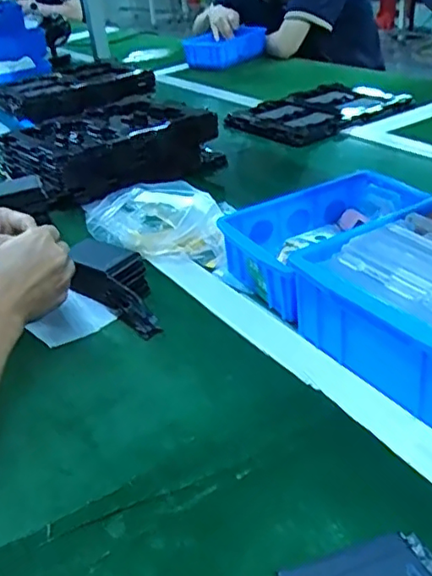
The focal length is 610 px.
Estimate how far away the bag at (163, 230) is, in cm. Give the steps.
Edge pixels: (85, 208), (223, 235)
True span ≈ 16.1 cm
Span in the image = √((223 - 85)² + (235 - 208)²) = 141 px
Distance = focal length · true span / span in the image = 610 · 16.1 / 141 = 69.7 cm
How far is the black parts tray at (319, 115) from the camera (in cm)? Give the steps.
Edge pixels: (225, 125), (412, 98)
True span ≈ 34.3 cm
Span in the image = √((412 - 225)² + (125 - 98)²) = 189 px
Distance = focal length · true span / span in the image = 610 · 34.3 / 189 = 110.7 cm
